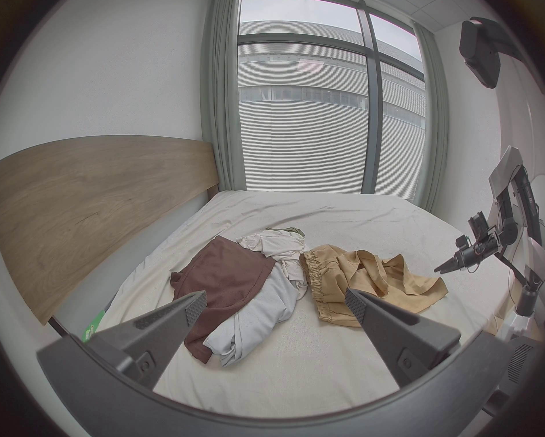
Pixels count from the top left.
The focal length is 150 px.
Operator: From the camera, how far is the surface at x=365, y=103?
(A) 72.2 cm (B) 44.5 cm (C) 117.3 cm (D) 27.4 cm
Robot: C
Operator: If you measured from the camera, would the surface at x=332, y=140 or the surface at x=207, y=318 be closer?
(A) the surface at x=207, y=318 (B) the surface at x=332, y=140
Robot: A
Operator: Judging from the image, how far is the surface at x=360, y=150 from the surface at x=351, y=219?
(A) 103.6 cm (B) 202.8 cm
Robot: A
